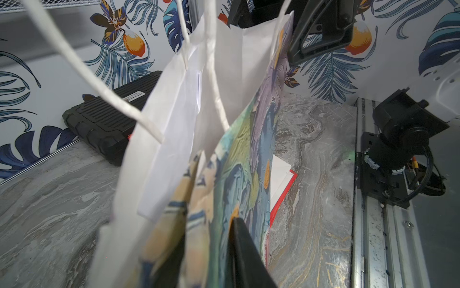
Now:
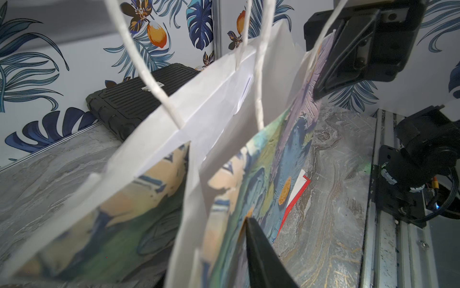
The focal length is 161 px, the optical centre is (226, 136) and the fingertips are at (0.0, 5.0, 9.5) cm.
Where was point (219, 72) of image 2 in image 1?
[175, 74]
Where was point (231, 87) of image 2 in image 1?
[188, 87]
